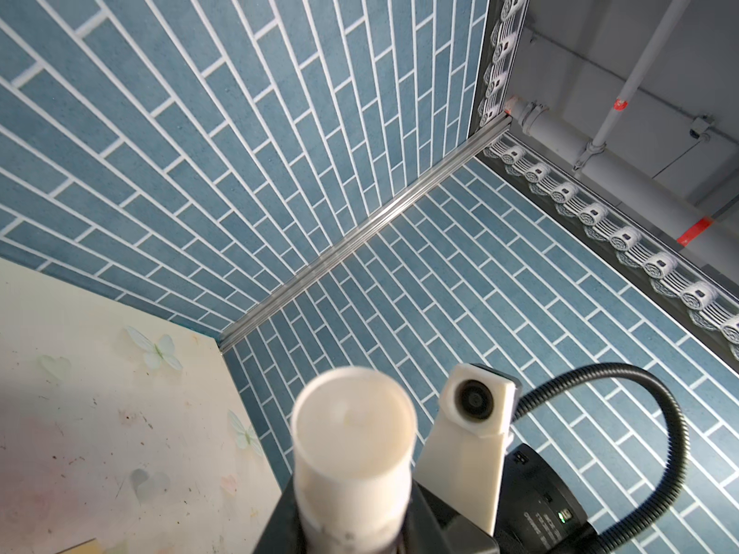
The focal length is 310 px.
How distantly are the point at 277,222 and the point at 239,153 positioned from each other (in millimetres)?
171

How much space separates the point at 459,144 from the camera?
87.8 cm

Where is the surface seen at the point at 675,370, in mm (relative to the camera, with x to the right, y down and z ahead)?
(574, 167, 616)

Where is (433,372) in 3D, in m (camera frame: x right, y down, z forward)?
(0.139, 0.203, 0.691)

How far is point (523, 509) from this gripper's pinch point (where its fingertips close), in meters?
0.190

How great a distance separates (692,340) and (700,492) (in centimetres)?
25.0

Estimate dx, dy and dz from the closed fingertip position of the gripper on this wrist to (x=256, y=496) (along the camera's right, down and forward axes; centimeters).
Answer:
(-19.7, 31.1, 43.0)

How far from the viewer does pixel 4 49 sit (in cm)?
29.3

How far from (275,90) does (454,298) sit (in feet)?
1.751

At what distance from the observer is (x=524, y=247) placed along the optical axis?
0.763 m

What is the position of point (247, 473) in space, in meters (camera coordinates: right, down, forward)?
(-0.228, 0.341, 0.536)

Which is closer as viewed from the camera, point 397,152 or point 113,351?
point 113,351

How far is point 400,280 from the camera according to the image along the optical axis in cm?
79.0

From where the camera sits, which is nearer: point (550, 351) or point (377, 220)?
point (550, 351)

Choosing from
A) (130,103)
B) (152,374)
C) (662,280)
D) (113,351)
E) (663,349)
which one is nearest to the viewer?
(130,103)

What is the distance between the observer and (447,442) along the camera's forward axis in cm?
18.0

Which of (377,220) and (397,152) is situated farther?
(377,220)

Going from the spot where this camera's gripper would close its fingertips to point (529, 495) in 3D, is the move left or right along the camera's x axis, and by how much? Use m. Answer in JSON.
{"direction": "right", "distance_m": 0.119}

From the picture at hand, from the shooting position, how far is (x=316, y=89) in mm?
518

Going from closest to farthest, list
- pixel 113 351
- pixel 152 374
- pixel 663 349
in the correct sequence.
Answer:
1. pixel 113 351
2. pixel 152 374
3. pixel 663 349

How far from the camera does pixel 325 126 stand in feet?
1.883

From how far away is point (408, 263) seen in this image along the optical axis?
0.803 meters

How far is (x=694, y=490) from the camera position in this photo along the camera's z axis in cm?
54.3

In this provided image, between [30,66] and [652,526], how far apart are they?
3.429 ft

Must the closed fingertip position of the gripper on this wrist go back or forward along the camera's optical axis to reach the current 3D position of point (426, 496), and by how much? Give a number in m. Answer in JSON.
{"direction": "forward", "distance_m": 0.078}

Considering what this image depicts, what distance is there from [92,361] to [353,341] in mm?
495

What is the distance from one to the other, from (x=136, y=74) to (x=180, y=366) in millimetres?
437
